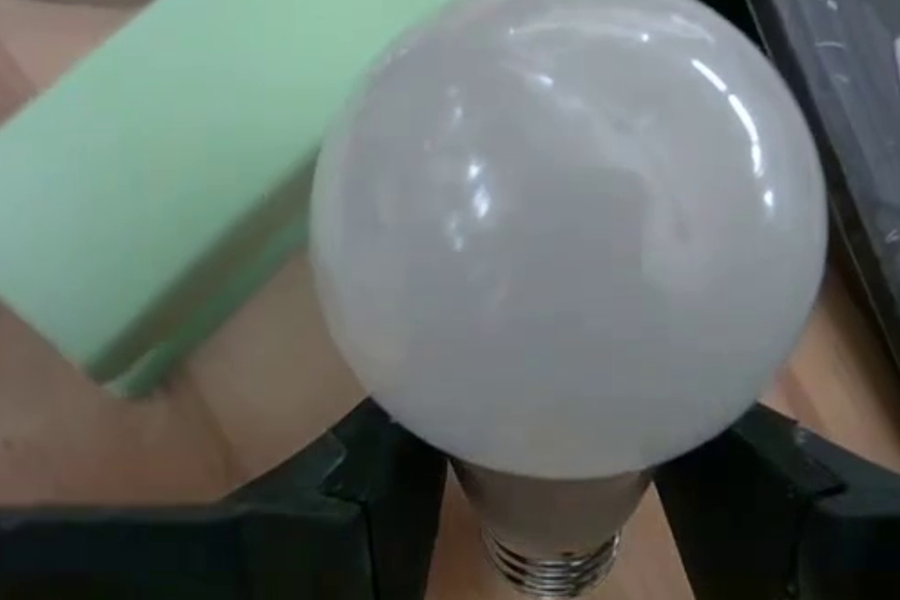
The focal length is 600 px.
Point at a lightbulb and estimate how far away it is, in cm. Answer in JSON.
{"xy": [571, 225], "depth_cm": 5.7}
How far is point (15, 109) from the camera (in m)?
0.100
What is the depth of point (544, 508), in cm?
7.7
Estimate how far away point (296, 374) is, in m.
0.108
